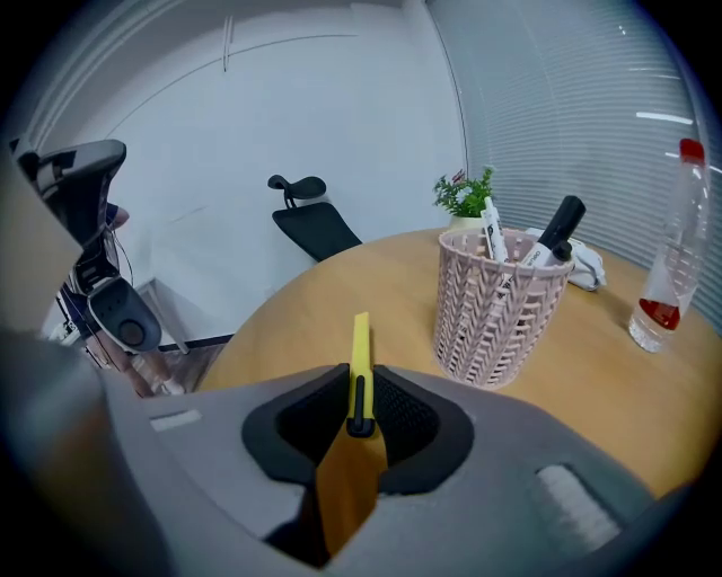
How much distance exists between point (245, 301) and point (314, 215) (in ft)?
2.704

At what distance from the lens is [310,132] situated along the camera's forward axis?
0.753 m

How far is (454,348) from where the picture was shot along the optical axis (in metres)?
0.099

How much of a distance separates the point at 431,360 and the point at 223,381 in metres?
0.194

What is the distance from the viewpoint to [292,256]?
1.046 metres

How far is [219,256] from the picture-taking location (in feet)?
3.039

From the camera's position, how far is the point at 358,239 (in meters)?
1.009

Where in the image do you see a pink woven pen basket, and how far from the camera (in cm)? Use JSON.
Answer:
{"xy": [498, 311], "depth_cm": 6.9}

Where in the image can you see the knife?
[359,358]

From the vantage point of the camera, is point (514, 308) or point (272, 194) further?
point (272, 194)

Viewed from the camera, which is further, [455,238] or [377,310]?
[377,310]

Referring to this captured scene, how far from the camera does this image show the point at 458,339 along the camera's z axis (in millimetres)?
94

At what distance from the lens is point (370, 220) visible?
1057 millimetres

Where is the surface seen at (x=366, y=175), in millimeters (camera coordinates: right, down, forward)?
(20, -664, 929)

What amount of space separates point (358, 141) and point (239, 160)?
700mm

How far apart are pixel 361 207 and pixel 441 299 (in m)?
1.035

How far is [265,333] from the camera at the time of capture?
0.618 ft

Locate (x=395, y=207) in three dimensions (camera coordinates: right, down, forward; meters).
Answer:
(0.214, -0.505, 1.053)

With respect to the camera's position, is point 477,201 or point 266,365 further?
point 477,201
